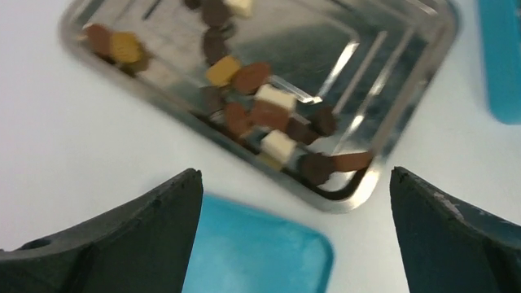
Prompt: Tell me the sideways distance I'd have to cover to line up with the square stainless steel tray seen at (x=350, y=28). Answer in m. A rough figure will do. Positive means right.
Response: 0.06

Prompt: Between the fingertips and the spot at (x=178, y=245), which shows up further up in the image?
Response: the fingertips

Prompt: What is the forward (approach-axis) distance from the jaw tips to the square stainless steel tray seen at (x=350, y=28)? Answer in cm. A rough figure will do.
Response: 23

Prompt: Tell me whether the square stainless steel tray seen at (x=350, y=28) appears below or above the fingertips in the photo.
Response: above

